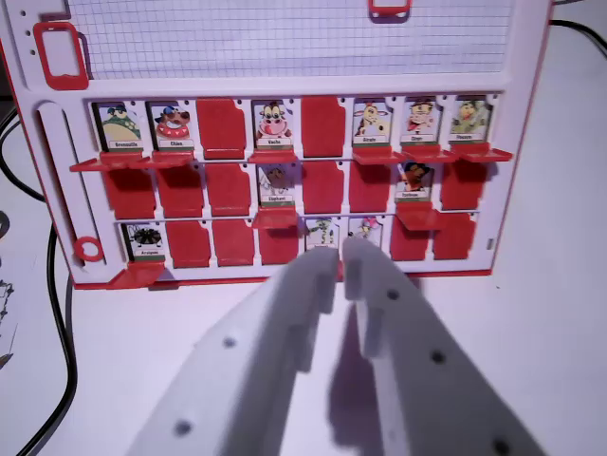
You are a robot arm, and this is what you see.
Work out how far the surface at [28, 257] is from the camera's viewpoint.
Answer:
Roughly 260 mm
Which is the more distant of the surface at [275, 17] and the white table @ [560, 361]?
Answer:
The white table @ [560, 361]
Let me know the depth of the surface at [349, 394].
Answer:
Roughly 218 mm
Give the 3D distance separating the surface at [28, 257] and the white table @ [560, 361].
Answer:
Roughly 404 mm
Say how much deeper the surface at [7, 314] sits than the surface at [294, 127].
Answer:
Roughly 33 mm
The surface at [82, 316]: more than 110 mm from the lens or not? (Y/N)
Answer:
Y
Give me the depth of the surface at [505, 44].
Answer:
Roughly 191 mm
